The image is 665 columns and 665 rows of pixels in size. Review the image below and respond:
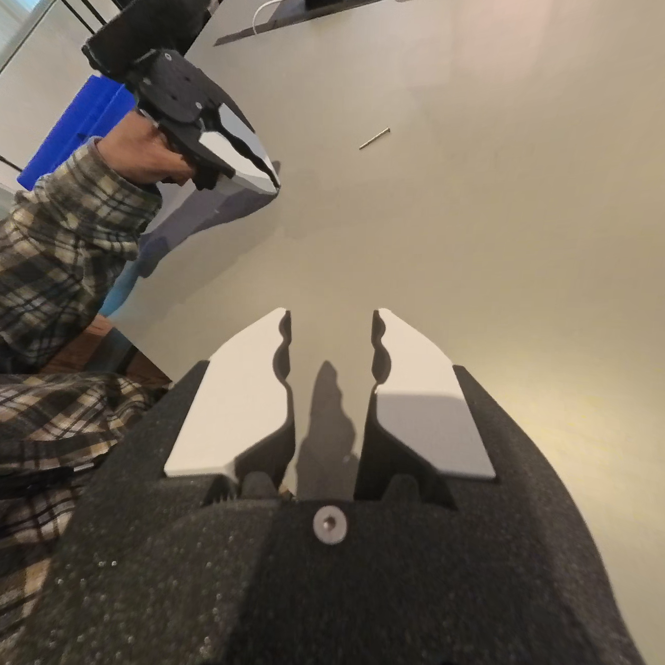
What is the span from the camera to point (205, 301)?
335mm

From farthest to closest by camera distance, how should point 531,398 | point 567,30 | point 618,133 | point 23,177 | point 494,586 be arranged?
point 23,177 → point 567,30 → point 618,133 → point 531,398 → point 494,586

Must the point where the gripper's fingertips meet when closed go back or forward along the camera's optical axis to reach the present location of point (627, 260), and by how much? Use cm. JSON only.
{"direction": "forward", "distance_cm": 3.2}

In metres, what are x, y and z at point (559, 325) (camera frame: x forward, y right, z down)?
(0.179, 0.146, -0.004)

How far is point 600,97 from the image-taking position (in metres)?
0.217

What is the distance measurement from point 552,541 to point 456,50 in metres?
0.430

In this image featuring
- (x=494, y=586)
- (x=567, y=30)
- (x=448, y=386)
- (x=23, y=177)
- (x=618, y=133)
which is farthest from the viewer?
(x=23, y=177)

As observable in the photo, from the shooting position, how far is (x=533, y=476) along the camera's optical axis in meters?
0.061

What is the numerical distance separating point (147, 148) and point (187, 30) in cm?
12.1

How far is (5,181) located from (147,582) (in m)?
5.117

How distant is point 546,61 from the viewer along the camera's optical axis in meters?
0.248

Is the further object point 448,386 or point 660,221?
point 660,221

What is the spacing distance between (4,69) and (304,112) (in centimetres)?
507.4

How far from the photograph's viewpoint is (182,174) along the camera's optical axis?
0.310 m

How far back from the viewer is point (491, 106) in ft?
0.840

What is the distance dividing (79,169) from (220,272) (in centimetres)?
16.7

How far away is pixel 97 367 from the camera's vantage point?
481mm

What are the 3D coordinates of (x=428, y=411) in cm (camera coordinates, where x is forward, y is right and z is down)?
(7.6, 2.6, 2.2)

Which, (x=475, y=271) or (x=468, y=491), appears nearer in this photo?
(x=468, y=491)

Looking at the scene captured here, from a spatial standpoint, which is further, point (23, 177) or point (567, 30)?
point (23, 177)

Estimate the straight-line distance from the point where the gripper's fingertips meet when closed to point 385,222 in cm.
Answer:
16.0

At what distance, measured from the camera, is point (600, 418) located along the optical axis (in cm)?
15.7

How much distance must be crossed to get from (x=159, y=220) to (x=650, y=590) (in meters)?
0.608

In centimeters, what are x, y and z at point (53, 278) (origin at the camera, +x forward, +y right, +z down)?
(33.4, -33.4, -6.4)

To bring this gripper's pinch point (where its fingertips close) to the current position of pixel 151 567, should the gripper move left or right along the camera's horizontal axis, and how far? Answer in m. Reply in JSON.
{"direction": "left", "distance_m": 0.028}

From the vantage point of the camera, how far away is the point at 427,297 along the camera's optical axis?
0.222m

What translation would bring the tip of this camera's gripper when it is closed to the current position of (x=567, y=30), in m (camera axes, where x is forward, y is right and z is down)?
(0.106, 0.210, -0.261)
